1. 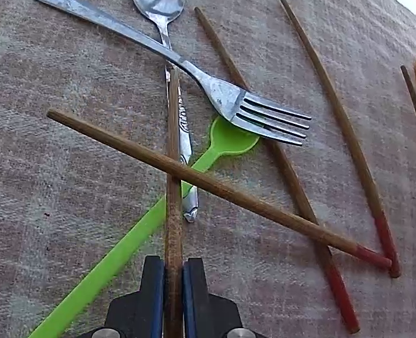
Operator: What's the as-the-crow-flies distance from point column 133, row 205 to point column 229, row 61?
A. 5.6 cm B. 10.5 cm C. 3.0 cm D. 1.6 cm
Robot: B.
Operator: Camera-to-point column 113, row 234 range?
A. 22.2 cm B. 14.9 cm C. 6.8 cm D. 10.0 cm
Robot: B.
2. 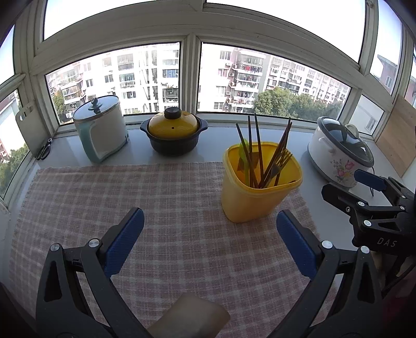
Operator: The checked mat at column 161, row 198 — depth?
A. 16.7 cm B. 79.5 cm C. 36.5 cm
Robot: C.
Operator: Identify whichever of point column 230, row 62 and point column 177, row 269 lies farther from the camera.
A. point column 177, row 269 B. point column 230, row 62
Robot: B.
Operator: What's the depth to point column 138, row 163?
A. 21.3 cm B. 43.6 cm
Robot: B.
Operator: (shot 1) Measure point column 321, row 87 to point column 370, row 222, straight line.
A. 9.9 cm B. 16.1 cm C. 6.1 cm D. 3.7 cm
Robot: A.
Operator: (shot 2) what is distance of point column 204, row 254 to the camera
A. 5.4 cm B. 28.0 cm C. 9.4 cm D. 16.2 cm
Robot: B.
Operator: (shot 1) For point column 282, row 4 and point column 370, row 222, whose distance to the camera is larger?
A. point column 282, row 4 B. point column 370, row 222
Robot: A.
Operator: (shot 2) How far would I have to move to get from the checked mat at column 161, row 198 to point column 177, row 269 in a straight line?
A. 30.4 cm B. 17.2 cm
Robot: B.
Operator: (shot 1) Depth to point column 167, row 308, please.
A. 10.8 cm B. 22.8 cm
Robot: A.
